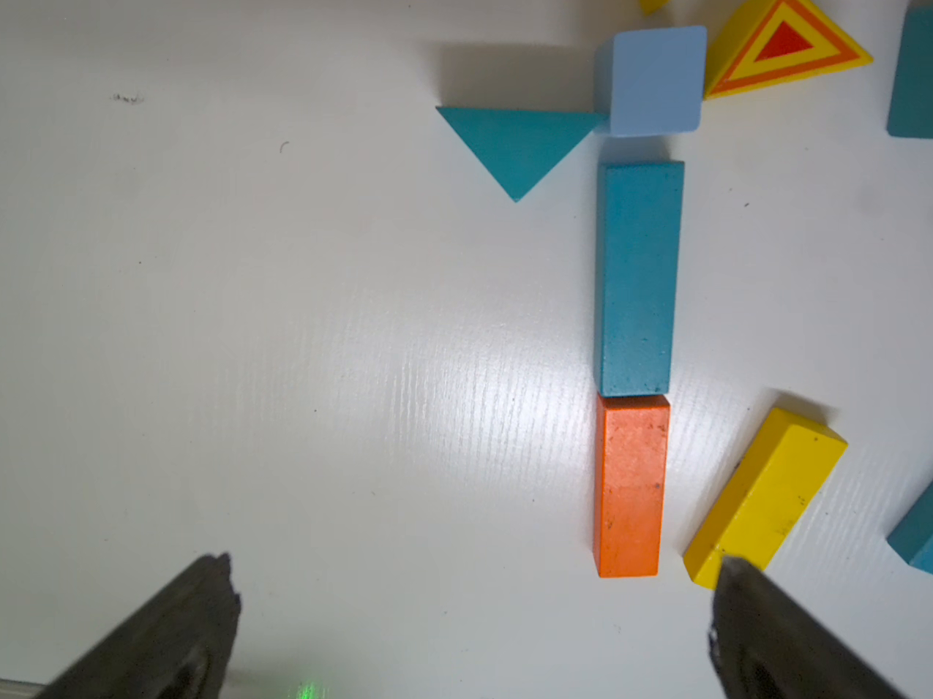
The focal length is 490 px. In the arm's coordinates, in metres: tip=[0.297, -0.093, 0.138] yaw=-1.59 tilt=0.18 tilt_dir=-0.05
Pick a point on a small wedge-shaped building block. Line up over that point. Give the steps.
Small wedge-shaped building block: pixel (794, 451)
Spot straight below the gripper: (472, 339)
Error right in the image ≈ 0.143 m
Error up in the image ≈ -0.044 m
Image right, in the arm's axes = (cos(yaw), sin(yaw)) = (cos(-1.59), sin(-1.59)) = (-0.019, -1.000)
Image up, in the arm's axes = (-sin(yaw), cos(yaw)) = (1.000, -0.019)
Move = error right × image right + error up × image up = 0.143 × (-0.019, -1.000) + (-0.044) × (1.000, -0.019) = (-0.047, -0.142) m
Target = tip + move = (0.297, -0.093) + (-0.047, -0.142) = (0.250, -0.235) m
Distance to move = √((-0.047)² + (-0.142)²) = 0.150 m
Lined up before moving (within 0.02 m)? 0.150 ≥ 0.02, so no
